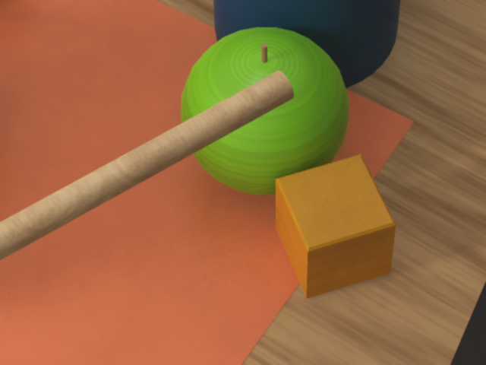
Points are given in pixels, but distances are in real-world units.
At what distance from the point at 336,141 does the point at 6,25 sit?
0.633ft

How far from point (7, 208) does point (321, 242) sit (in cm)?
15.2

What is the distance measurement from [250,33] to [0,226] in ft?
0.81

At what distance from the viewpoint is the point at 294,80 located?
0.66 metres

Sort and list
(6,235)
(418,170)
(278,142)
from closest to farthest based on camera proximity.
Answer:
(6,235)
(278,142)
(418,170)

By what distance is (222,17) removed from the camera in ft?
2.40

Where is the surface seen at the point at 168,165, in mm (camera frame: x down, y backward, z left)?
(-5, -474, 23)

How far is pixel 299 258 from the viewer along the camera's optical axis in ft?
2.17

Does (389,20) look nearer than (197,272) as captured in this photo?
No

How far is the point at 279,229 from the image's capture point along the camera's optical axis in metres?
0.69

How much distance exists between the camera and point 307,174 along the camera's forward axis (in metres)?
0.66

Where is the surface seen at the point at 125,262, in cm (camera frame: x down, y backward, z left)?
(3.5, -68.6, 5.2)

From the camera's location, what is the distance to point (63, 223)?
46.3 cm

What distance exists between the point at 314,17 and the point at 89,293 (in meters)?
0.16

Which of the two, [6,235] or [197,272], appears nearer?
[6,235]

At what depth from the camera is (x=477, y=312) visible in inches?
25.87

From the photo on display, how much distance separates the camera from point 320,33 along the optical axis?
0.70 meters

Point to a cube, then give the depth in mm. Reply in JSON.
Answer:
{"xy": [334, 226], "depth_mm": 648}
